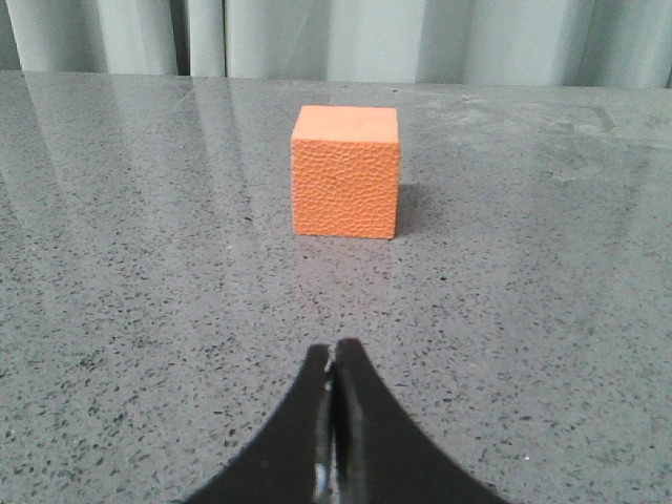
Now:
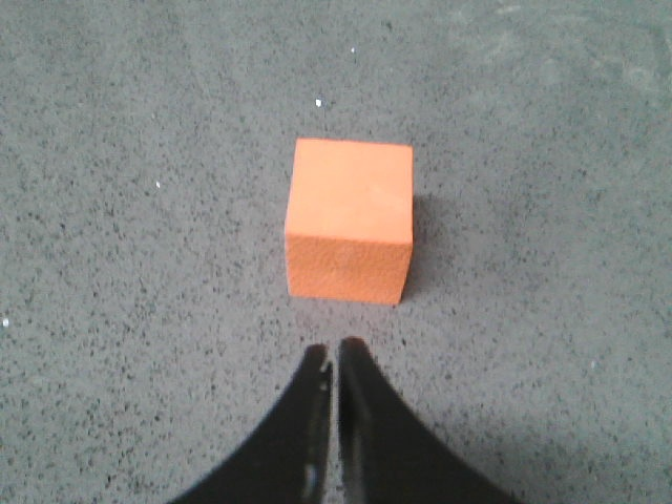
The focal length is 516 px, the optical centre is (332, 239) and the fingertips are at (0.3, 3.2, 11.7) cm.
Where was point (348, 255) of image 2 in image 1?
[345, 165]
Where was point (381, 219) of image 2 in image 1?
[372, 133]
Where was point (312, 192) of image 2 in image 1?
[315, 123]
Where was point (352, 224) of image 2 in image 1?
[348, 135]
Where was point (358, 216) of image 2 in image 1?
[353, 132]
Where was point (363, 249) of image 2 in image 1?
[358, 154]
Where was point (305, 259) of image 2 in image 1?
[308, 174]
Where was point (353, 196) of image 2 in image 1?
[349, 124]
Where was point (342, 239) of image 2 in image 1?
[340, 142]
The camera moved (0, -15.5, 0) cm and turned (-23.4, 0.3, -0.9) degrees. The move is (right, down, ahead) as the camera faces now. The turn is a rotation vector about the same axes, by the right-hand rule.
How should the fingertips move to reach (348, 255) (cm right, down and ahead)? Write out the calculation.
Match in image 1: (345, 165)
Lens distortion: small
With the camera's turn undone = (345, 165) rotated by (23.4, -0.3, 0.9) degrees = (347, -78)
Disparity in y = -78 − 255 = -333 px
Pixels from centre = -78 − 239 = -317 px
Depth = (focal length × move down − pixels from centre × move ahead) ÷ disparity = (516 × (-15.5) − (-317) × 0) ÷ (-333) = (-7998 − 0) ÷ (-333) = -7998 ÷ (-333) = 24.0 cm
Right of the camera = (x − centre x) × depth ÷ focal length = (348 − 332) × 24.0 ÷ 516 = 0.7 cm
Down from the camera = (y − centre y) × depth ÷ focal length = (255 − 239) × 24.0 ÷ 516 = 0.7 cm
Offset = (right, down, depth) − fingertips = (0.7, 0.7, 24.0) − (0.3, 3.2, 11.7) = (0.4, -2.5, 12.3) cm
If I closed now, would that point be between the fingertips? no
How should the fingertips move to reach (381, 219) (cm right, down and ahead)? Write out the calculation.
Match in image 1: (372, 133)
Lens distortion: small
With the camera's turn undone = (372, 133) rotated by (23.4, -0.3, 0.9) degrees = (381, -121)
Disparity in y = -121 − 219 = -340 px
Pixels from centre = -121 − 239 = -360 px
Depth = (focal length × move down − pixels from centre × move ahead) ÷ disparity = (516 × (-15.5) − (-360) × 0) ÷ (-340) = (-7998 − 0) ÷ (-340) = -7998 ÷ (-340) = 23.5 cm
Right of the camera = (x − centre x) × depth ÷ focal length = (381 − 332) × 23.5 ÷ 516 = 2.2 cm
Down from the camera = (y − centre y) × depth ÷ focal length = (219 − 239) × 23.5 ÷ 516 = -0.9 cm
Offset = (right, down, depth) − fingertips = (2.2, -0.9, 23.5) − (0.3, 3.2, 11.7) = (1.9, -4.1, 11.8) cm
If I closed now, would that point be between the fingertips? no
